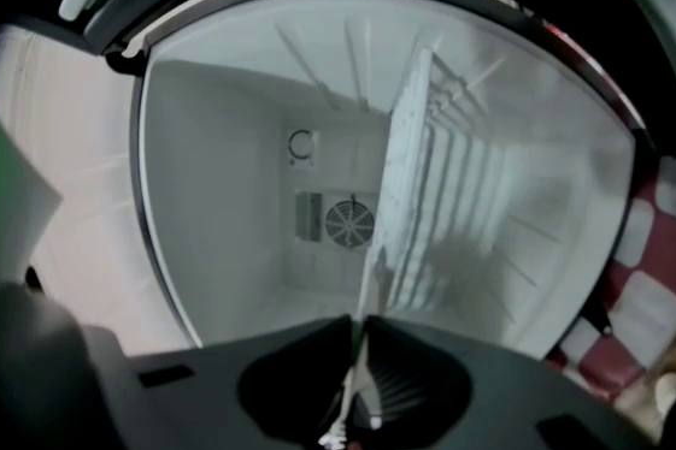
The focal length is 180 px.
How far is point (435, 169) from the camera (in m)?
0.27
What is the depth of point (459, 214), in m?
0.29
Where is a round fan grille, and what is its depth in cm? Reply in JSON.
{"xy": [350, 224], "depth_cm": 29.1}
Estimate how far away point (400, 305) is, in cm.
35.6
